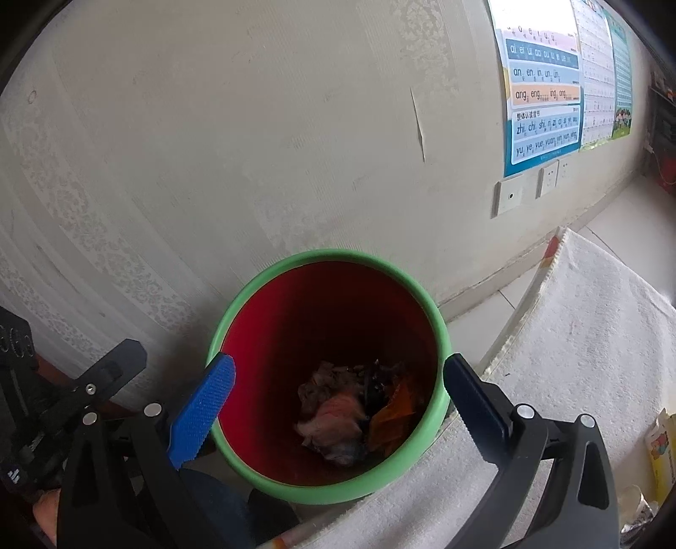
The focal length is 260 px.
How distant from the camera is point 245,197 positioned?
0.300 metres

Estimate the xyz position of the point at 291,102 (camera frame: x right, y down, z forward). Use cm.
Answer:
(-5.2, -20.5, 23.6)

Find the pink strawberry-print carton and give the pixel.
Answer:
(334, 422)

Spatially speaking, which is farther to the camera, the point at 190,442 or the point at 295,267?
the point at 295,267

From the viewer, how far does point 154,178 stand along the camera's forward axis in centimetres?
23.4

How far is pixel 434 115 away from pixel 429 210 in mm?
165

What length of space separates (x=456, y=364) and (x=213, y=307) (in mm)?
399

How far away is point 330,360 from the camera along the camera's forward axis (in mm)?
416

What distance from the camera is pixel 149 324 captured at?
0.371m

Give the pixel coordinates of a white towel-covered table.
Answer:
(592, 328)

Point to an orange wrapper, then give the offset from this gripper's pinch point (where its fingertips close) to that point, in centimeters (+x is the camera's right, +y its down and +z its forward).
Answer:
[397, 406], offset (6.8, 10.3, 13.9)

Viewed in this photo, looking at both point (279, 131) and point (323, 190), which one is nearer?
point (279, 131)

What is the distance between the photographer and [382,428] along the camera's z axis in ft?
0.897

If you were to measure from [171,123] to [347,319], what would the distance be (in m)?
0.332

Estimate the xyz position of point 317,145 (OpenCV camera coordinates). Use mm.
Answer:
(-25, -169, 283)

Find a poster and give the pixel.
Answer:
(545, 93)

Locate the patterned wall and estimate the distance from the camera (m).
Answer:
(253, 126), 0.241 m

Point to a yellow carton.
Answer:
[661, 456]

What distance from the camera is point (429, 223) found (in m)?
0.428

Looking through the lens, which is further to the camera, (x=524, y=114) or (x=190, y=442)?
(x=524, y=114)

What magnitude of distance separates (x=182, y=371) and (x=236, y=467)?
42.1 cm

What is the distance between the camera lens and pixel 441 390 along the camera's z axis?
6.23 inches

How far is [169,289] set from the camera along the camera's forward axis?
0.345 meters
